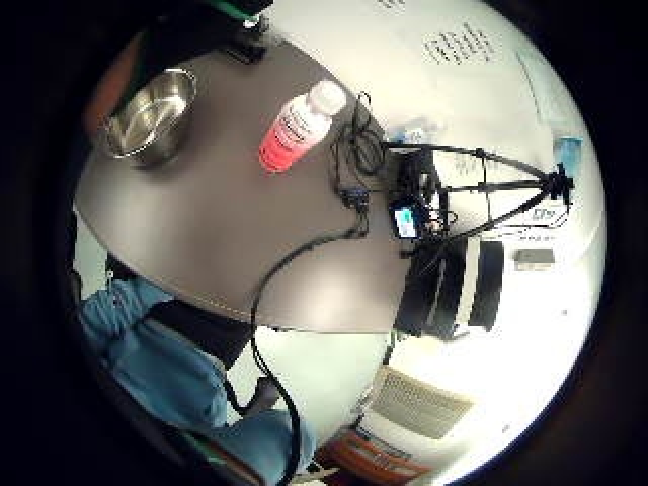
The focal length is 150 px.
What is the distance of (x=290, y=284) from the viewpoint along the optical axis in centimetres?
32.1

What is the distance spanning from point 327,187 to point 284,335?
151.1 cm

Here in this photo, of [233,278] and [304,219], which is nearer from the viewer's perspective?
[233,278]

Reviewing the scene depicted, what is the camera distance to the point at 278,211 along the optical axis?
0.30 m

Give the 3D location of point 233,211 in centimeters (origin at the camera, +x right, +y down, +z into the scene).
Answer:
(-16.7, -4.0, 24.0)

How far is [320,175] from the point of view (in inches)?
14.18

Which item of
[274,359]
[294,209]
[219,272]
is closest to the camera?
[219,272]

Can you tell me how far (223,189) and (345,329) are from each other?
0.47m

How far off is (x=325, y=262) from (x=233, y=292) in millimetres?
215

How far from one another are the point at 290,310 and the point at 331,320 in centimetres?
12.6

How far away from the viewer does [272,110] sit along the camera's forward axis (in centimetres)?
27.3

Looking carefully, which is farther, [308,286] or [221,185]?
[308,286]

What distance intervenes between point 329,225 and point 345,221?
0.176 ft

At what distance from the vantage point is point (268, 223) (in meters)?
0.29

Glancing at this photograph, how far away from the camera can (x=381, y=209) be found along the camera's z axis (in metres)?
0.51

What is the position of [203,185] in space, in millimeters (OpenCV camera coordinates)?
(-219, -85, 211)

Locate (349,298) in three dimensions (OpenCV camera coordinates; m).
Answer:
(0.058, 0.186, 0.416)

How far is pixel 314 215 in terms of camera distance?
1.141 ft

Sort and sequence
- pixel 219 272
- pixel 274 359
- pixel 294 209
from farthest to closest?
pixel 274 359, pixel 294 209, pixel 219 272

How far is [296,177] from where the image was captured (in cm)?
32.3

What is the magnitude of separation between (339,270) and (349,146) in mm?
367

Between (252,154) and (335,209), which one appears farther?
(335,209)

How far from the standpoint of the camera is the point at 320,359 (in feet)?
4.78
